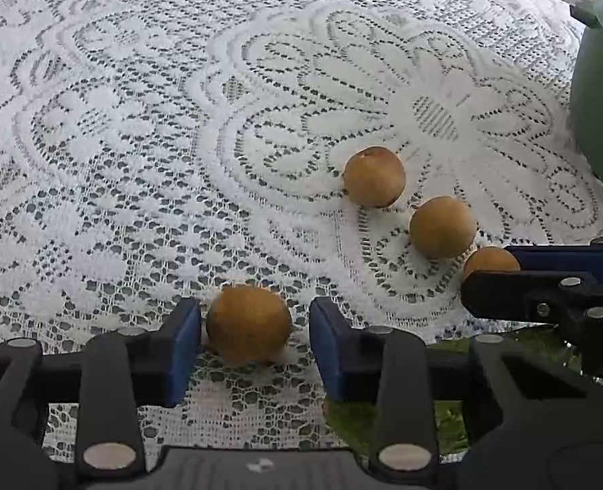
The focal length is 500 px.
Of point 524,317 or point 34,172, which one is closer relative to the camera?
point 524,317

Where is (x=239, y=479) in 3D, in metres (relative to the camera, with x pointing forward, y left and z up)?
(0.060, 0.007, -0.031)

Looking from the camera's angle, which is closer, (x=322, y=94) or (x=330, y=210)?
(x=330, y=210)

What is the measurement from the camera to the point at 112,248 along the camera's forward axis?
18.0cm

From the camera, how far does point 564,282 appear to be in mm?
152

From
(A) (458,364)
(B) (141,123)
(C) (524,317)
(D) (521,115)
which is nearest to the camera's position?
(A) (458,364)

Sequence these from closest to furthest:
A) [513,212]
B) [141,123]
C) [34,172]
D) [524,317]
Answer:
[524,317]
[34,172]
[141,123]
[513,212]

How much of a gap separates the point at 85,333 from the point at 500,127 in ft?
0.832

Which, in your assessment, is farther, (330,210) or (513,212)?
(513,212)

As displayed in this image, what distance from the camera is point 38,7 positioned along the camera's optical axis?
252mm

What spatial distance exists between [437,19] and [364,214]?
0.732 ft

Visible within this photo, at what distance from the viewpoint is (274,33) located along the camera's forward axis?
0.941 ft

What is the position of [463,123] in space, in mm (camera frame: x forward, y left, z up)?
(276, -95, 68)

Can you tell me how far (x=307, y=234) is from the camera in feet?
0.671

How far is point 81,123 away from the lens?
0.681 ft

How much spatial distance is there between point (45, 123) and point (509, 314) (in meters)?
0.209

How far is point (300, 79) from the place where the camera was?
0.860ft

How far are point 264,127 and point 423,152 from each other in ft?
0.272

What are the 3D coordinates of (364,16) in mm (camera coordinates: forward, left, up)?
(325, -47, 158)

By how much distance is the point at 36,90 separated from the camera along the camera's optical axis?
0.699 ft

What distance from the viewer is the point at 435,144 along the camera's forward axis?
25.7 centimetres

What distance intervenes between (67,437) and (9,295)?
0.058 m

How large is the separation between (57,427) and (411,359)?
0.107m
